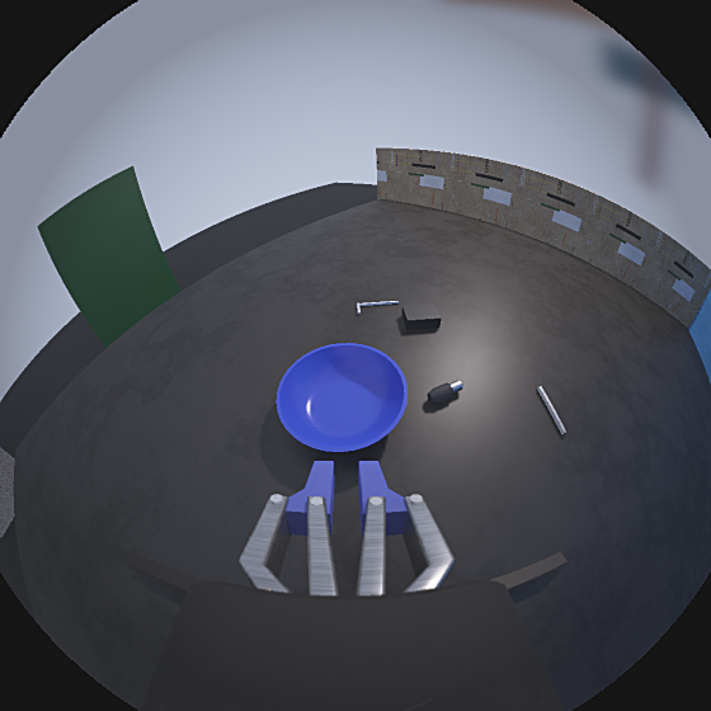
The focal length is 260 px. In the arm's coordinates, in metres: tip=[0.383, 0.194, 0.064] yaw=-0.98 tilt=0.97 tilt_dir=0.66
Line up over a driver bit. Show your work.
Driver bit: at (551, 410)
Going straight down, the gripper lands at: (356, 501)
Error right in the image ≈ 0.192 m
Error up in the image ≈ 0.055 m
Image right, in the arm's axes = (cos(yaw), sin(yaw)) = (cos(-0.98), sin(-0.98)) = (0.557, -0.830)
Image up, in the arm's axes = (-sin(yaw), cos(yaw)) = (0.830, 0.557)
Move = error right × image right + error up × image up = 0.192 × (0.557, -0.830) + 0.055 × (0.830, 0.557) = (0.153, -0.129) m
Goal = tip + move = (0.383, 0.194) + (0.153, -0.129) = (0.536, 0.065) m
Length of the move = √(0.153² + (-0.129)²) = 0.200 m
Lined up already (within 0.02 m)? 0.200 ≥ 0.02, so no
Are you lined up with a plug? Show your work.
Plug: at (443, 391)
Going straight down, the gripper lands at: (356, 501)
Error right in the image ≈ 0.080 m
Error up in the image ≈ 0.086 m
Image right, in the arm's axes = (cos(yaw), sin(yaw)) = (cos(-0.98), sin(-0.98)) = (0.557, -0.830)
Image up, in the arm's axes = (-sin(yaw), cos(yaw)) = (0.830, 0.557)
Move = error right × image right + error up × image up = 0.080 × (0.557, -0.830) + 0.086 × (0.830, 0.557) = (0.116, -0.018) m
Goal = tip + move = (0.383, 0.194) + (0.116, -0.018) = (0.499, 0.176) m
Length of the move = √(0.116² + (-0.018)²) = 0.117 m
Lined up (within 0.02 m)? 0.117 ≥ 0.02, so no
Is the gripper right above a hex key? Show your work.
Hex key: at (375, 304)
Going straight down, the gripper lands at: (356, 501)
Error right in the image ≈ 0.029 m
Error up in the image ≈ 0.235 m
Image right, in the arm's axes = (cos(yaw), sin(yaw)) = (cos(-0.98), sin(-0.98)) = (0.557, -0.830)
Image up, in the arm's axes = (-sin(yaw), cos(yaw)) = (0.830, 0.557)
Move = error right × image right + error up × image up = 0.029 × (0.557, -0.830) + 0.235 × (0.830, 0.557) = (0.211, 0.107) m
Goal = tip + move = (0.383, 0.194) + (0.211, 0.107) = (0.594, 0.301) m
Length of the move = √(0.211² + 0.107²) = 0.237 m
Lined up (within 0.02 m)? 0.237 ≥ 0.02, so no
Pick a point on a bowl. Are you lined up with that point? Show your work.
Bowl: at (342, 396)
Going straight down, the gripper lands at: (356, 501)
Error right in the image ≈ -0.011 m
Error up in the image ≈ 0.094 m
Image right, in the arm's axes = (cos(yaw), sin(yaw)) = (cos(-0.98), sin(-0.98)) = (0.557, -0.830)
Image up, in the arm's axes = (-sin(yaw), cos(yaw)) = (0.830, 0.557)
Move = error right × image right + error up × image up = -0.011 × (0.557, -0.830) + 0.094 × (0.830, 0.557) = (0.072, 0.061) m
Goal = tip + move = (0.383, 0.194) + (0.072, 0.061) = (0.455, 0.255) m
Length of the move = √(0.072² + 0.061²) = 0.094 m
Lined up (within 0.02 m)? 0.094 ≥ 0.02, so no
